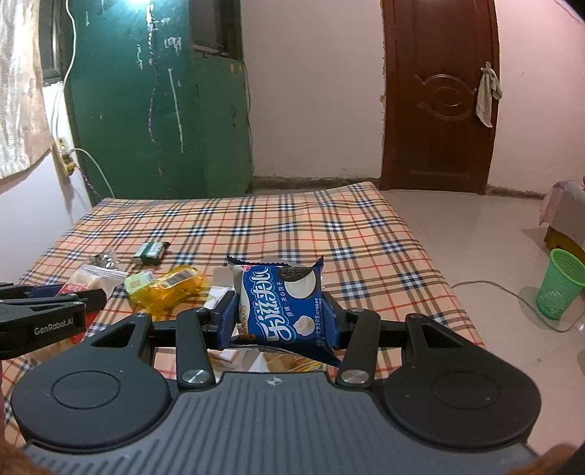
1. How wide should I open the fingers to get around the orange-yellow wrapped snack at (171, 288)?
Approximately 0.048 m.
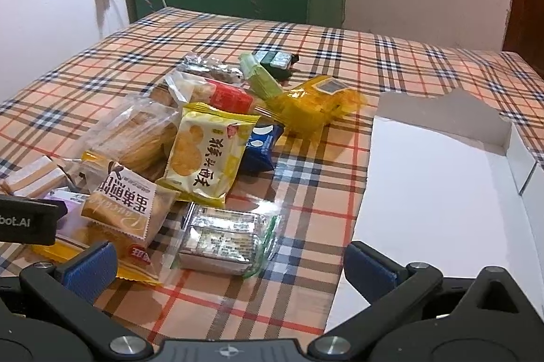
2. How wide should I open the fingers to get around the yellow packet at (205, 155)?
Approximately 0.058 m.
